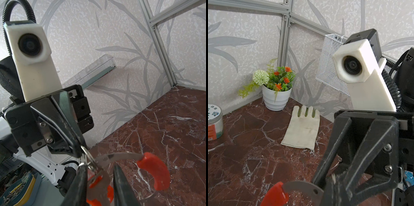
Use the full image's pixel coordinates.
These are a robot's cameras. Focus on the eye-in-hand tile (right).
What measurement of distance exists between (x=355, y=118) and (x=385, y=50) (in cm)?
53.0

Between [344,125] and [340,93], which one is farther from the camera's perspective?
[340,93]

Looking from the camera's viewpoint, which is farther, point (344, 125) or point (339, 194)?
point (344, 125)

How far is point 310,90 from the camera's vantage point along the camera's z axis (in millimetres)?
837

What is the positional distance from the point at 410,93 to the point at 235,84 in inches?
26.95

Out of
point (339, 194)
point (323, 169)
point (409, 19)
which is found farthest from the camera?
point (409, 19)

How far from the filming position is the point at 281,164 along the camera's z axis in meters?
0.531

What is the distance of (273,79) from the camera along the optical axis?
675mm

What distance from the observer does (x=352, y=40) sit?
0.459 ft

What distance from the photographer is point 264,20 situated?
0.663m

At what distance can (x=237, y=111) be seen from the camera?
0.686 m

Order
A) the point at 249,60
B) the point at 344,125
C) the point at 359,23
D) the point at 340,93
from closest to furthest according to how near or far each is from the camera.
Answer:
the point at 344,125 < the point at 359,23 < the point at 249,60 < the point at 340,93

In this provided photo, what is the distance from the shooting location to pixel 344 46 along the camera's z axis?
141 millimetres

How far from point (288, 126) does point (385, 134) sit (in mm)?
573

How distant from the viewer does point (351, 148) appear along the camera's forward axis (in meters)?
0.161

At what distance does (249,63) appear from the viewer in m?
0.704

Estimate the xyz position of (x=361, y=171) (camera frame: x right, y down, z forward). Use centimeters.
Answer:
(3.9, 5.0, 11.0)

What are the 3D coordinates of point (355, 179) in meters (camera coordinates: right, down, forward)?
(0.034, 0.054, 0.106)

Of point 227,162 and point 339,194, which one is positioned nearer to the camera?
point 339,194

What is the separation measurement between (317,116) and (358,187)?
626mm

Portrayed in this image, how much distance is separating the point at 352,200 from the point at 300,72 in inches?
30.08

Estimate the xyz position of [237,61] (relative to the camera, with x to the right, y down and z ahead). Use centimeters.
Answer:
(-28.6, -15.4, 65.4)

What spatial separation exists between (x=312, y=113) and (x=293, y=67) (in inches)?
10.51
